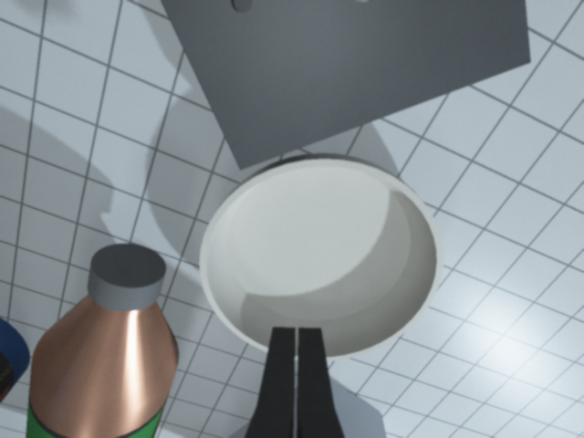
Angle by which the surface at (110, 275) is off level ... 90 deg
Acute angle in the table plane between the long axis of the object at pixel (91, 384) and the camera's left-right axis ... 70 deg
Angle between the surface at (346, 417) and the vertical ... 0 deg
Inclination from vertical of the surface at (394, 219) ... 90 deg
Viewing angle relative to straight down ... 27 deg
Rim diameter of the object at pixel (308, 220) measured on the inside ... 105 millimetres
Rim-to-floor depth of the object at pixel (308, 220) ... 21 millimetres
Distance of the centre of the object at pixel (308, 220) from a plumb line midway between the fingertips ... 14 millimetres
